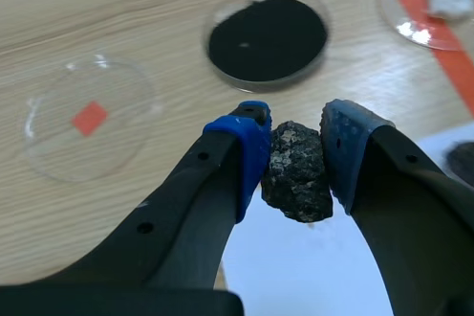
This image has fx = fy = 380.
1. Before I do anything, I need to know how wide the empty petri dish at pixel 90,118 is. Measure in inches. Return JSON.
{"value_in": 3.6}
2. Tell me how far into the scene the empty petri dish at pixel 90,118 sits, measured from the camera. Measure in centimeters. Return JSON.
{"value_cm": 25.1}
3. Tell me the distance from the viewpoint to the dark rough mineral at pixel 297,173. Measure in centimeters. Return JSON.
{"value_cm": 13.5}
